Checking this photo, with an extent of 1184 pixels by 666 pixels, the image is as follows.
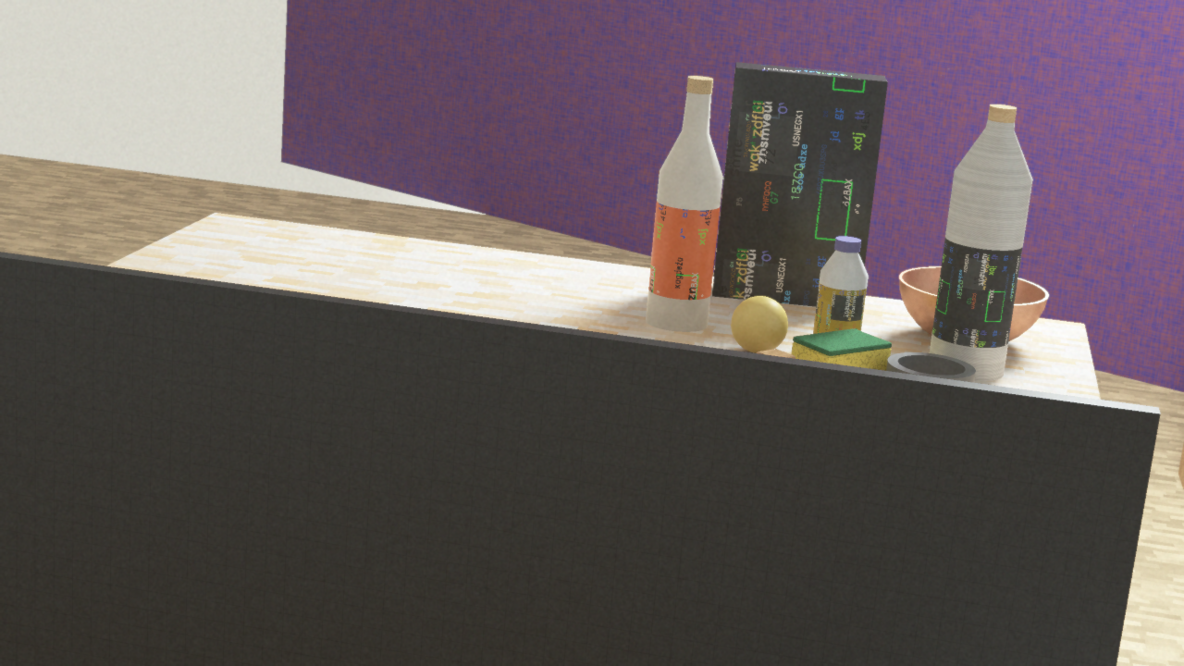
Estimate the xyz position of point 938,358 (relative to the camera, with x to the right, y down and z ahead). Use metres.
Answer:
(0.398, 0.029, 2.137)

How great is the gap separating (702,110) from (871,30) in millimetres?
3871

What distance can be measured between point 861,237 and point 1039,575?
28.72 inches

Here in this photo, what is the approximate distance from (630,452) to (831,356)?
0.371 metres

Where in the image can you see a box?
[795, 178]

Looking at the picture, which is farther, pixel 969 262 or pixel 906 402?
pixel 969 262

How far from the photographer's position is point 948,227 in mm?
2133

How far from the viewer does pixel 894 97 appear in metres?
5.914

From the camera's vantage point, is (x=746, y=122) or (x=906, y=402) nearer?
(x=906, y=402)

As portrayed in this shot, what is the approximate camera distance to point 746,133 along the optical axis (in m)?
2.357

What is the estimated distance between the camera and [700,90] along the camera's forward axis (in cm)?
218.4

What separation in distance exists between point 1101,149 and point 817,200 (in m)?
3.401

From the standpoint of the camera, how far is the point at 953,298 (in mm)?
2130

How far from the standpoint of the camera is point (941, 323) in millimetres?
2149

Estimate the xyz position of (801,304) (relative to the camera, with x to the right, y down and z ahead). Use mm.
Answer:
(271, -37, 2411)

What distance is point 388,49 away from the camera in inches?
283.92

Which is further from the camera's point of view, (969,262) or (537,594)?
(969,262)

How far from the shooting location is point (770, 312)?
7.037 feet
